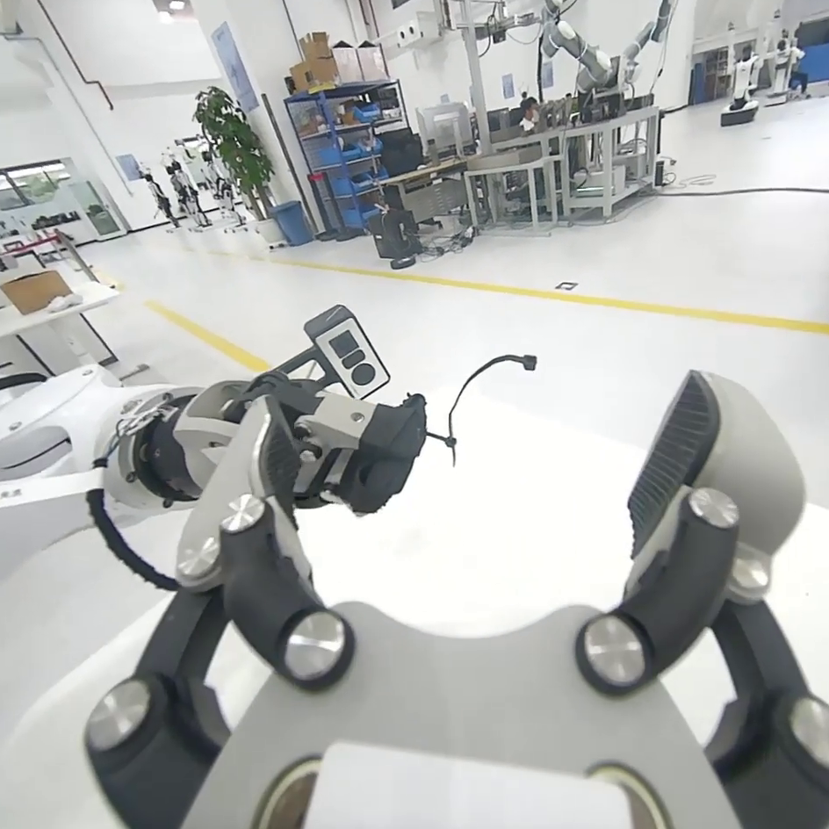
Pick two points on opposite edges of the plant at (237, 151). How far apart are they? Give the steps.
Physical size ≈ 50.8 cm
Opposite edges: (222, 161), (258, 138)
Size in the image = √((258 − 222)² + (161 − 138)²) = 43 px
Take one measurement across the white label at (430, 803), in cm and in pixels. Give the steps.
Physical size ≈ 3.5 cm
Opposite edges: (311, 803), (627, 803)
Size in the image = 627 − 311 = 316 px
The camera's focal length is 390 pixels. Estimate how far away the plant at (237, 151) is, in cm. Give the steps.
Depth = focal length × physical size / size in the image = 390 × 50.8 / 43 = 460.7 cm
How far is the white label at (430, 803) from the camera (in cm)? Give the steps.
Depth = focal length × physical size / size in the image = 390 × 3.5 / 316 = 4.3 cm
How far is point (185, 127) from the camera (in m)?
5.498
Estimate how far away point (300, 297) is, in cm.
341.8
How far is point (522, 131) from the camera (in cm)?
390.9
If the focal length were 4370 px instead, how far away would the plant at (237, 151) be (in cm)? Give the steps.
Depth = focal length × physical size / size in the image = 4370 × 50.8 / 43 = 5162.7 cm
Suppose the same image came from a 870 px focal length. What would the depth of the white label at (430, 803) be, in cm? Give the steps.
Depth = focal length × physical size / size in the image = 870 × 3.5 / 316 = 9.6 cm
